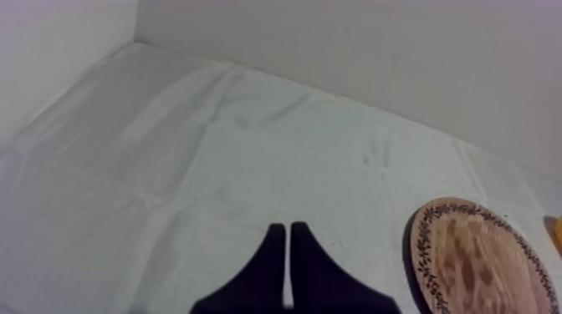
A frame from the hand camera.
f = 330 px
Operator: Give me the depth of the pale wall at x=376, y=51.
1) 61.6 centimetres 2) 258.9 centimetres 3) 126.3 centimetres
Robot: 1)
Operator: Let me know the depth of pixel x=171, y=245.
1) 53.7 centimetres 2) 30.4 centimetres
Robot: 2)
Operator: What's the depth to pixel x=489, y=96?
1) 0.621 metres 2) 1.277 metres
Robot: 1)
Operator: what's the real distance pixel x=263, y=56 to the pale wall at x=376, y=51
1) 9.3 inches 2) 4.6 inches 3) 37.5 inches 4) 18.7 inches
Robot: 1)
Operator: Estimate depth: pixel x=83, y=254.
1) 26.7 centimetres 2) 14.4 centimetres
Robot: 1)
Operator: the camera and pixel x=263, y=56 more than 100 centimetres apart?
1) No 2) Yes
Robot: 1)
